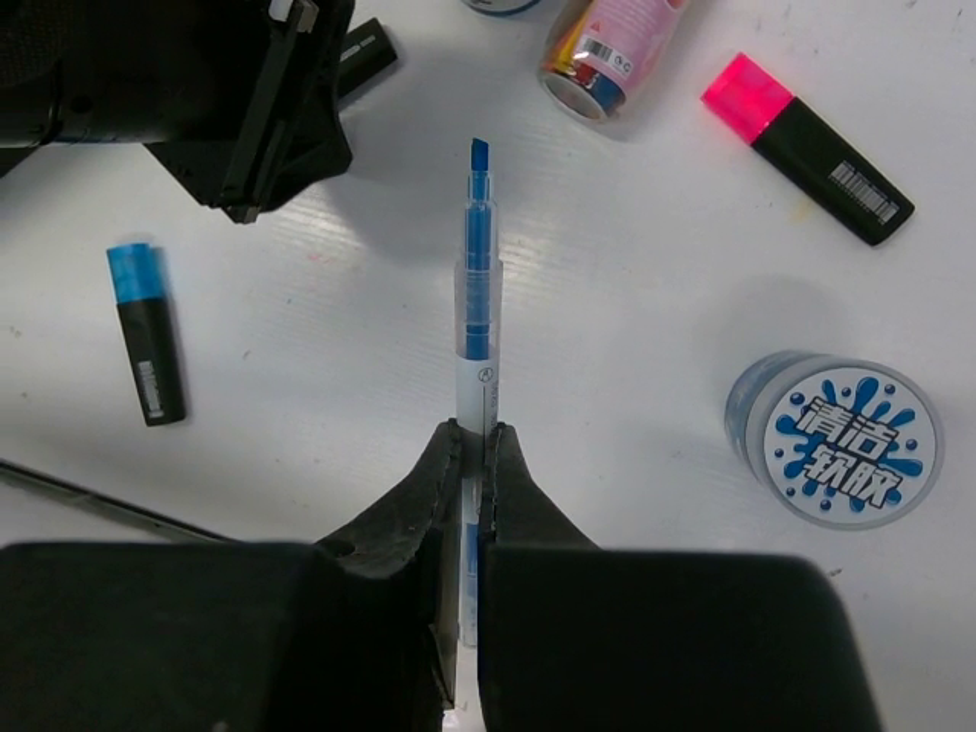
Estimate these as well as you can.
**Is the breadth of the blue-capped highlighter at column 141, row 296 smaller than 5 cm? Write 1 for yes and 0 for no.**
1

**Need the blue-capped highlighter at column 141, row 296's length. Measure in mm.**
Roughly 104 mm.

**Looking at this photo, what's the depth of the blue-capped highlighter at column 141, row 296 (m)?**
Its depth is about 0.336 m.

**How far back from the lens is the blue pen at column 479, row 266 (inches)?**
About 4.7 in.

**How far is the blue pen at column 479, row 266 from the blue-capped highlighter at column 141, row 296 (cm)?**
I get 29.5 cm.

